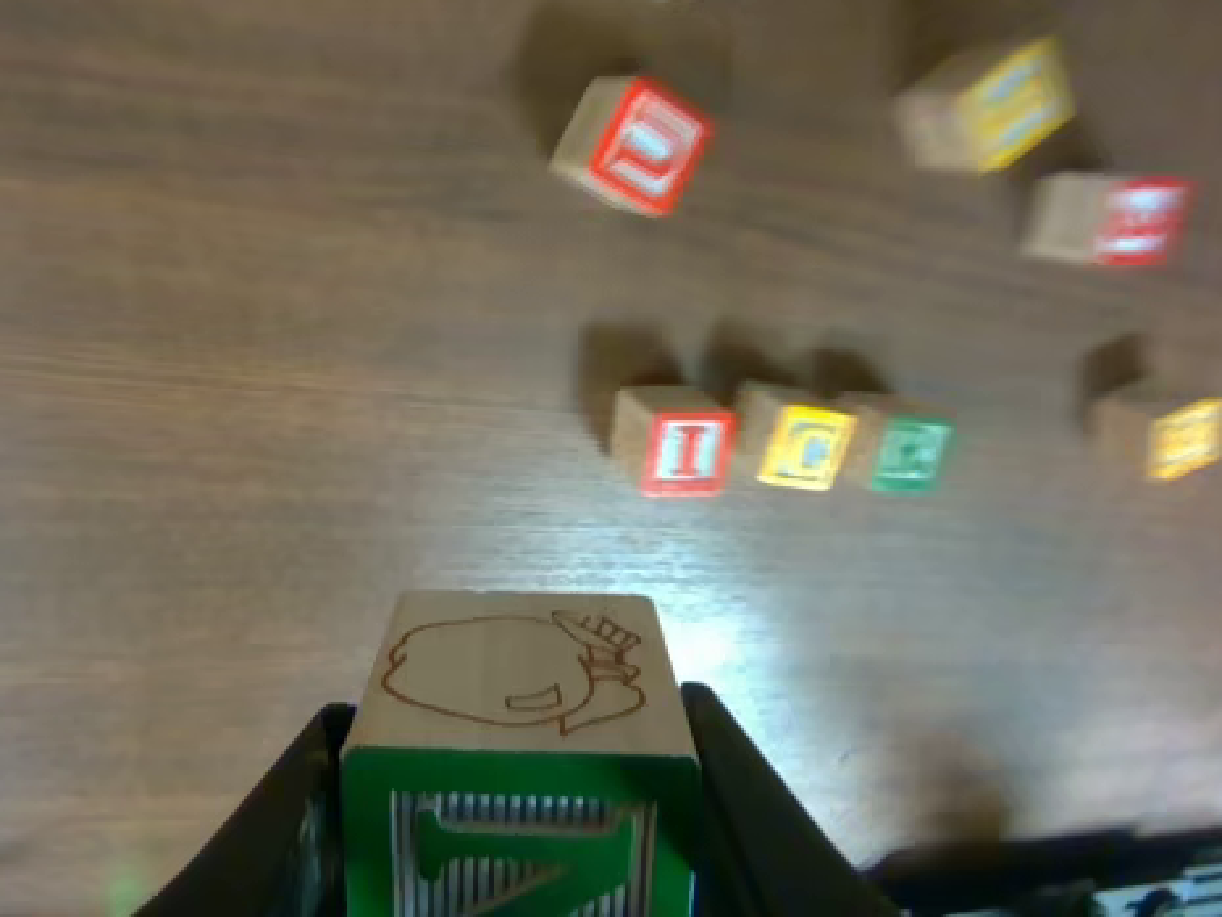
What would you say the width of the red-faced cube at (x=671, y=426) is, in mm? 41 mm
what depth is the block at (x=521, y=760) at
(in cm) 7.4 cm
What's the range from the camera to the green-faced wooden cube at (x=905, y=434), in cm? 31.0 cm
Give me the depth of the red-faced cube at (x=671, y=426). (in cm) 28.1 cm
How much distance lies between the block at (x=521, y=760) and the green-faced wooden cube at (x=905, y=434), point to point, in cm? 28.1 cm
